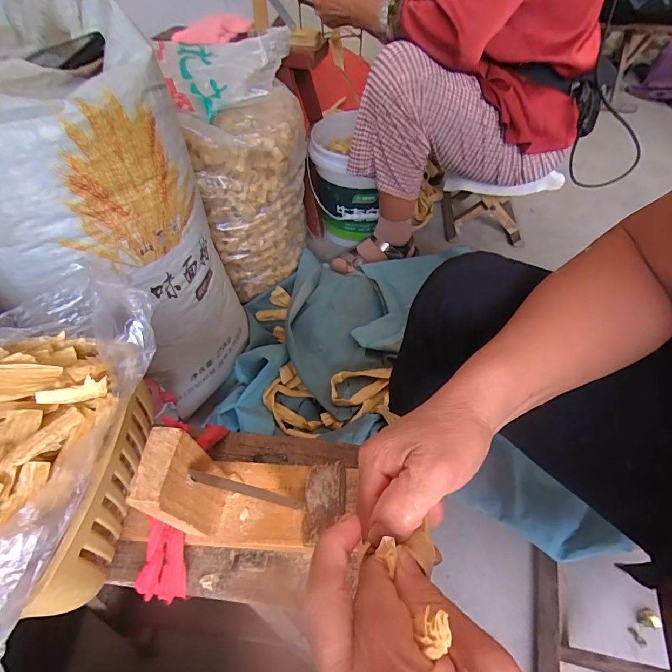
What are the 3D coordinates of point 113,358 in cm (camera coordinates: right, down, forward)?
(-16.1, 1.7, 28.3)

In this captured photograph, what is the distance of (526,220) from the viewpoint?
3.893 ft

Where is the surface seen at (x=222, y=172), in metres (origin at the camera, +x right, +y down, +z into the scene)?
(-0.201, -0.289, 0.690)

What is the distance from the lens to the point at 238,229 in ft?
2.501

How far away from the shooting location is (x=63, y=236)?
0.430 m

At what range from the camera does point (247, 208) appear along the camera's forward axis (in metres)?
0.744

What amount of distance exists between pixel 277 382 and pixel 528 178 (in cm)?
70.3

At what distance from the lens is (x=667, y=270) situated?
0.268m

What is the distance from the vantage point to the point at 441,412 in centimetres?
23.7

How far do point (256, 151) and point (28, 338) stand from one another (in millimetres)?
521

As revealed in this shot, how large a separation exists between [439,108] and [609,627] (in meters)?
0.874

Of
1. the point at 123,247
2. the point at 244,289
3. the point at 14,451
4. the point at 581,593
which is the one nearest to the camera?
the point at 14,451

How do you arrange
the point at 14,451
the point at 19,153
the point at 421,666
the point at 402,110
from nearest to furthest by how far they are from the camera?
the point at 421,666 → the point at 14,451 → the point at 19,153 → the point at 402,110

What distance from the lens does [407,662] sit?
138 millimetres

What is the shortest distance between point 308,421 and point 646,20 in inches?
71.67

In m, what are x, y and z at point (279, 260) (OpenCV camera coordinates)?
(-0.126, -0.168, 0.873)

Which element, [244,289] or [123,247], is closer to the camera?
[123,247]

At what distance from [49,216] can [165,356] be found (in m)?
0.242

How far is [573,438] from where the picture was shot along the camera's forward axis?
355 mm

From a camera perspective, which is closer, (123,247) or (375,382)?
(123,247)

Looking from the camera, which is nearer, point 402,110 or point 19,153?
point 19,153

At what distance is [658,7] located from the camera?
1.310 m

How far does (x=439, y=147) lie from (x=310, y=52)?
352 millimetres
